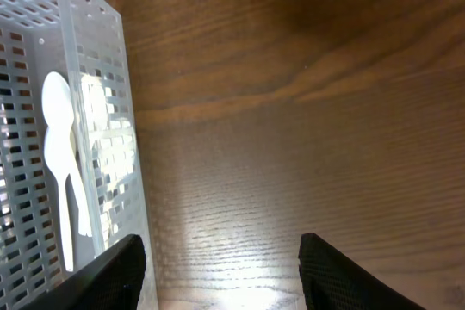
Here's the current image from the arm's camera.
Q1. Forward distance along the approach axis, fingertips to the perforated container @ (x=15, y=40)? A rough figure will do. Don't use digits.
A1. Two hundred twenty-seven millimetres.

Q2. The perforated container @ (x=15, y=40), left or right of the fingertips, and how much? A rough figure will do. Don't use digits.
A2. Left two hundred four millimetres.

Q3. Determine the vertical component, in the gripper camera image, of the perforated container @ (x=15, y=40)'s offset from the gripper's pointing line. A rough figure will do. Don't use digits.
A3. Up sixty millimetres.

